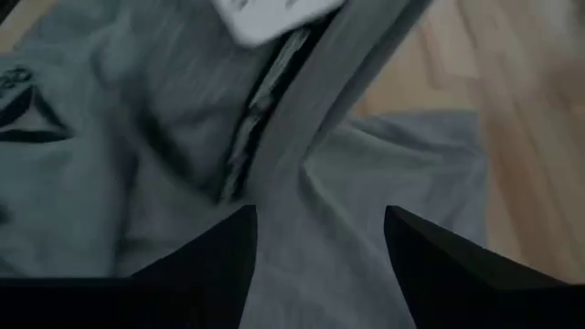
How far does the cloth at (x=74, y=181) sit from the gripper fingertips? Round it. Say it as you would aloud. Seventeen centimetres
